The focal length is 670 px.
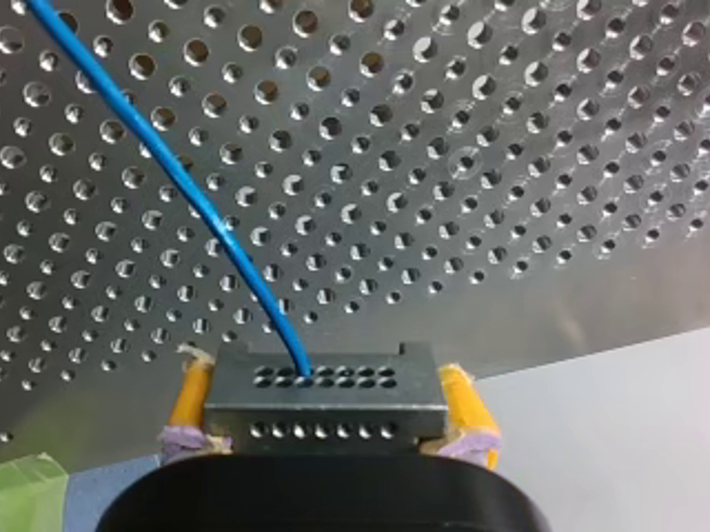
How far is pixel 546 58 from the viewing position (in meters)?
0.258

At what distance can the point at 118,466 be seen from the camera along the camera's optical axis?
359 mm

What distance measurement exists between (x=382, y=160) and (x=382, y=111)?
2.1 centimetres

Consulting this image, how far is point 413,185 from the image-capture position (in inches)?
11.05

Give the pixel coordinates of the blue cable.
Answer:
[187, 185]

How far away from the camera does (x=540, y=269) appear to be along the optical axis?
1.035 ft

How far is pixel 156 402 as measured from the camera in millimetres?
333

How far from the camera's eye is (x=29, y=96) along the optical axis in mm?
240

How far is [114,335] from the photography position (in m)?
0.305

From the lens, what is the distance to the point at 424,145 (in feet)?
0.890

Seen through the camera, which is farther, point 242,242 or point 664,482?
point 664,482

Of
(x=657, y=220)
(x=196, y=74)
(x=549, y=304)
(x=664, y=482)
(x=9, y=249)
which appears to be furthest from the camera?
(x=664, y=482)

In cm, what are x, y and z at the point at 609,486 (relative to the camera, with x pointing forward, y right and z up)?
(43.0, 16.0, -14.0)

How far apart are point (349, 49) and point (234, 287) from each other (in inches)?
4.55

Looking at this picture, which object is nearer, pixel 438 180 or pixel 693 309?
pixel 438 180

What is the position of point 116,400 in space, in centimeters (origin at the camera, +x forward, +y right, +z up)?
(32.8, -12.0, -6.7)

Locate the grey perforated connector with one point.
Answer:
[322,391]

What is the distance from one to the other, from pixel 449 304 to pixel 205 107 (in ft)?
0.479

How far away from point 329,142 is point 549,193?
0.099m
